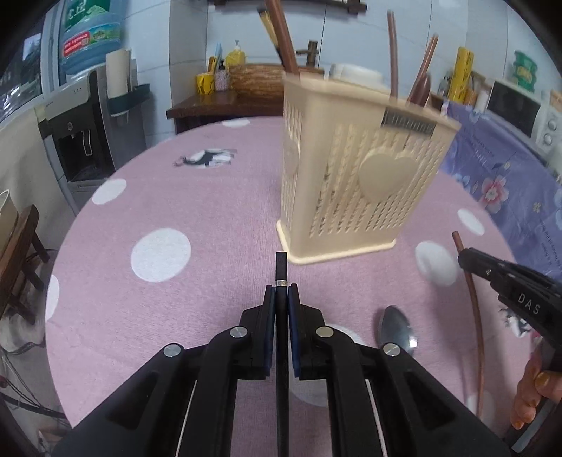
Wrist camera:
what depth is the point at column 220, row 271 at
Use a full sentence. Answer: The point at column 220, row 271 is at a depth of 19.2 centimeters.
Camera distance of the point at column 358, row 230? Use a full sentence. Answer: From the lens, the point at column 358, row 230 is about 19.0 centimeters away.
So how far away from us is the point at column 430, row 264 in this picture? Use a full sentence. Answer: Along the camera's viewing axis, the point at column 430, row 264 is 21.5 centimeters out.
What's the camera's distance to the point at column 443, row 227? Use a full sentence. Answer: Along the camera's viewing axis, the point at column 443, row 227 is 26.6 centimeters out.
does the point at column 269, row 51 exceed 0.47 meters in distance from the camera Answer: Yes
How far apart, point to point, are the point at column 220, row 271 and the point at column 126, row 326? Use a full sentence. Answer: The distance separating the point at column 220, row 271 and the point at column 126, row 326 is roughly 10.6 centimeters.
